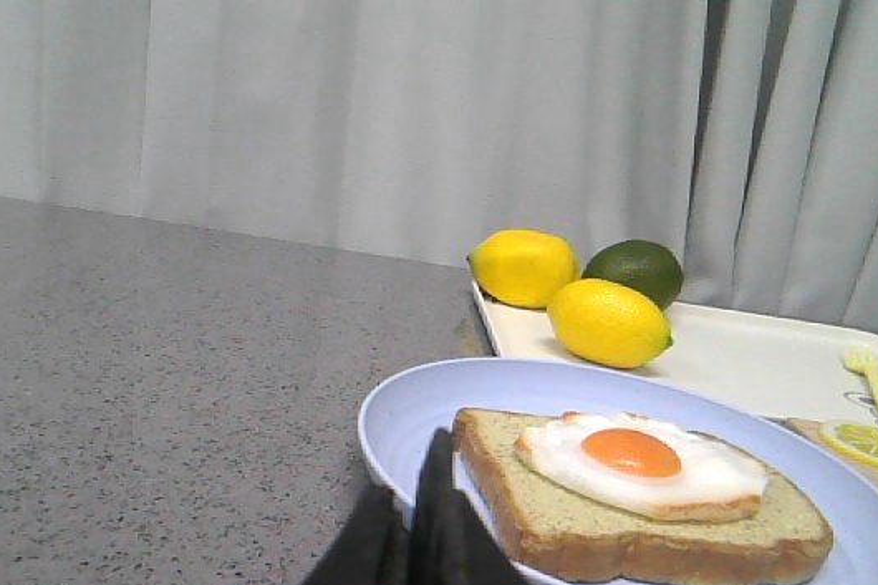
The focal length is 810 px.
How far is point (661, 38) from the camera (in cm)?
72.4
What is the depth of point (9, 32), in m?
0.70
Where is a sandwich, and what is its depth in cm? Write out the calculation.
Position in the image: (646, 497)
Opposite edges: (479, 490), (820, 511)
Size in the image = sqrt((820 - 479)^2 + (511 - 490)^2) = 342 px
Actual size: about 14.2 cm
Depth = focal length * actual size / size in the image = 810 * 14.2 / 342 = 33.6 cm
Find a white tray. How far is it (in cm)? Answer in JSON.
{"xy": [736, 338], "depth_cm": 67.8}
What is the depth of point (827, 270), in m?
0.81
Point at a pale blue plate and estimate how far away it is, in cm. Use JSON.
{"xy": [423, 415], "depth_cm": 38.6}
